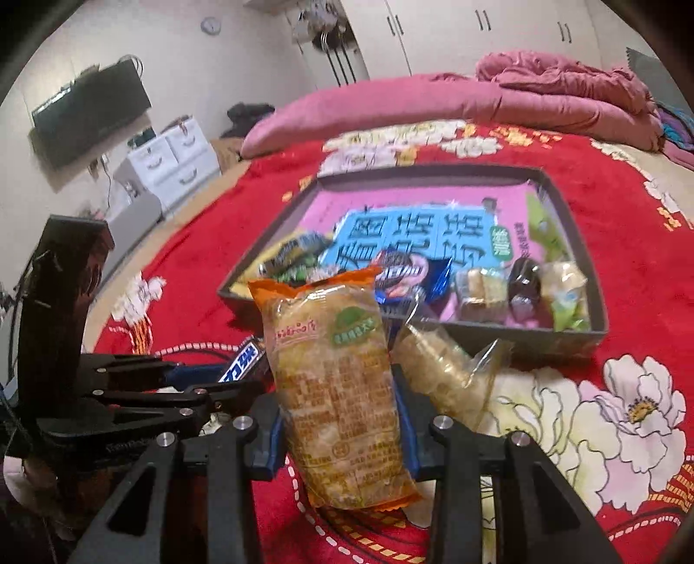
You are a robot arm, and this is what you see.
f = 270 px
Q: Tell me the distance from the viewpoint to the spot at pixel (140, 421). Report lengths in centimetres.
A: The spot at pixel (140, 421) sits about 8.1 centimetres away.
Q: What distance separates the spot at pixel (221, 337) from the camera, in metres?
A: 0.226 metres from the camera.
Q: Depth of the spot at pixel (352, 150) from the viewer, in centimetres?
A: Its depth is about 41.3 centimetres.
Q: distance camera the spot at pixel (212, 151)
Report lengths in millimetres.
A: Around 1335 millimetres.
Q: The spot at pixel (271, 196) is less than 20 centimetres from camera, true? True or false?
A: false
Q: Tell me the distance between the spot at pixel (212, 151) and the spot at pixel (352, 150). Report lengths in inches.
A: ~56.4 inches
